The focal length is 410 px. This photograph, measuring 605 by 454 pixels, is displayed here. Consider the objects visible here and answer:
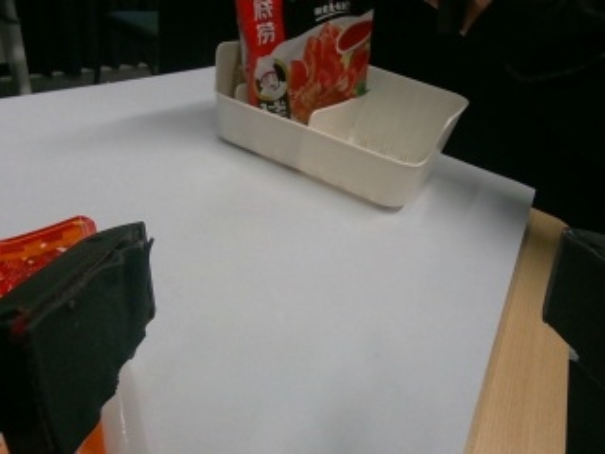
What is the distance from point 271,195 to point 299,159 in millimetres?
54

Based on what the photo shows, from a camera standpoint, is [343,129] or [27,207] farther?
[343,129]

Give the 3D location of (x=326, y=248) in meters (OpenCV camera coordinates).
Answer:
(0.018, 0.017, 0.314)

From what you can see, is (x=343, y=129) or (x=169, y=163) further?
(x=343, y=129)

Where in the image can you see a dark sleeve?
(590,114)

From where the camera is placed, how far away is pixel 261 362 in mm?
218

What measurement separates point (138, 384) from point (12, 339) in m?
0.158

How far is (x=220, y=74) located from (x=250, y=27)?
0.234ft

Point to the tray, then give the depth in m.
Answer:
[382,159], 0.349 m

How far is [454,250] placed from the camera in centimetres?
34.8

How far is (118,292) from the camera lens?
7.5cm

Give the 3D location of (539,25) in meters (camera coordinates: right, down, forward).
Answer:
(0.209, -0.178, 0.355)

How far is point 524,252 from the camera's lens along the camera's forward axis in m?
0.387

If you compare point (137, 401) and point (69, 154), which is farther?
point (69, 154)

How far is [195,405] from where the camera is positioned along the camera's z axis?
191mm

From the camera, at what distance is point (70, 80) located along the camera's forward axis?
6.951 feet

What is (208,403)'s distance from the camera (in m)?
0.194

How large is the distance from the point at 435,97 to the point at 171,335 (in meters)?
0.358

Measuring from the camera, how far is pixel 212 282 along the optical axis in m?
0.260
